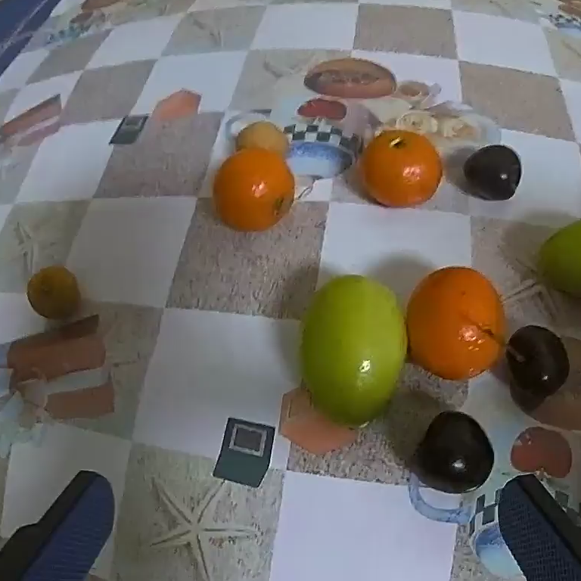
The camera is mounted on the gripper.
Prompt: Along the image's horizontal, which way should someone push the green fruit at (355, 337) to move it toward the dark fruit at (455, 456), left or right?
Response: Right.

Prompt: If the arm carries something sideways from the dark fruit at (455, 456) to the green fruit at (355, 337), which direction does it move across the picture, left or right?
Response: Left.

